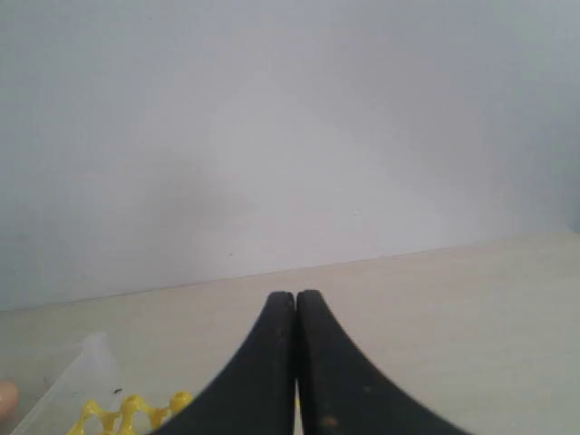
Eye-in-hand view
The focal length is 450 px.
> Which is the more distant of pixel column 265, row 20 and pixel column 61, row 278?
Pixel column 61, row 278, it's more distant.
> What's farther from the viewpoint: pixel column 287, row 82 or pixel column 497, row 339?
Pixel column 287, row 82 is further away.
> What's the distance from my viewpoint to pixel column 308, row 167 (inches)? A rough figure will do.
Somewhere near 25 in.
